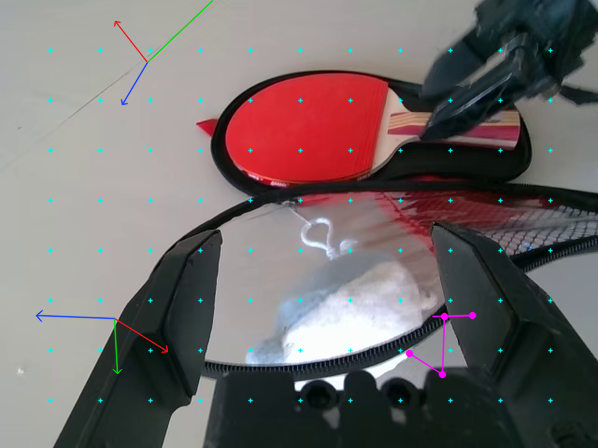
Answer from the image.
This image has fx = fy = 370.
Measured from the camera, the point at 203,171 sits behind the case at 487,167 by 6 cm.
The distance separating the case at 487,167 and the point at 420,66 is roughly 17 cm.
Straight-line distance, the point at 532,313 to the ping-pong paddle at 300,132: 29 cm.
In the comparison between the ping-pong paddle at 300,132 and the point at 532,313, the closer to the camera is the point at 532,313.
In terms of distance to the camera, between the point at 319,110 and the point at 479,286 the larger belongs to the point at 319,110.
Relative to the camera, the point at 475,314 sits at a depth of 9 cm.
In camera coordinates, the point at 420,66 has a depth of 40 cm.
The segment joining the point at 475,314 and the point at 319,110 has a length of 30 cm.
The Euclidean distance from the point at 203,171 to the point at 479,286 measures 30 cm.
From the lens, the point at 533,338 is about 7 cm away.
